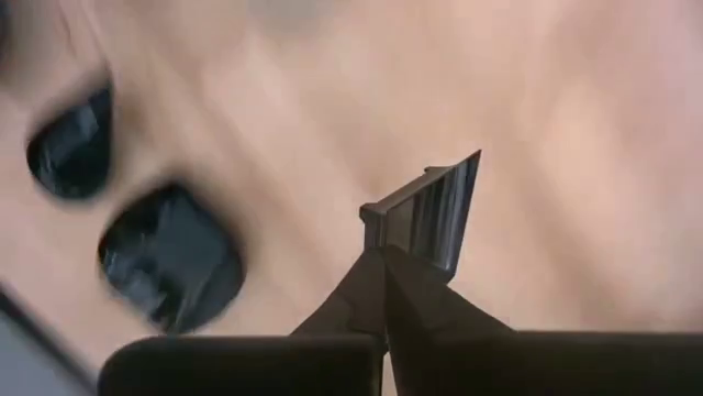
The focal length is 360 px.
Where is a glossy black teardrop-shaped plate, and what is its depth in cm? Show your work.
Position in the image: (171, 267)
Opposite edges: (123, 212), (223, 308)
Size in the image = √((223 − 123)² + (308 − 212)²) = 139 px
Actual size ≈ 8.0 cm
Distance from the camera = focal length × actual size / size in the image = 360 × 8.0 / 139 = 20.7 cm
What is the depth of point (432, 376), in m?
0.061
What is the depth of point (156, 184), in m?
0.224
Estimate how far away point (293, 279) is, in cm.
23.9
